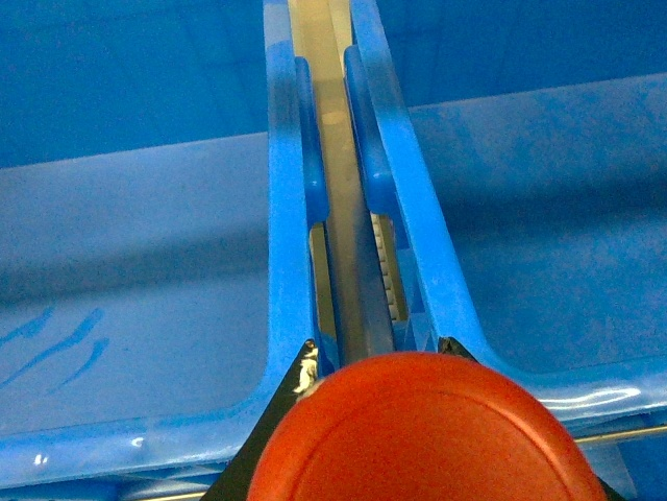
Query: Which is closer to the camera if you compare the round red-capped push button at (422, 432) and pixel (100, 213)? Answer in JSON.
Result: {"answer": "round red-capped push button at (422, 432)"}
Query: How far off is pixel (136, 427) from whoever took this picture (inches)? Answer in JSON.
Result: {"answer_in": 4.9}
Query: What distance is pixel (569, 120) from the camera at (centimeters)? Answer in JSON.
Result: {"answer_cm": 39.3}
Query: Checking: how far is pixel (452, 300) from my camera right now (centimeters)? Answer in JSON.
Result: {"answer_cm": 13.6}
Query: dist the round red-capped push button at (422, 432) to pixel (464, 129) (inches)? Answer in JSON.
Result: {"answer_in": 15.0}
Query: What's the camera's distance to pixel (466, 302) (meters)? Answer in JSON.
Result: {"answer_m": 0.136}
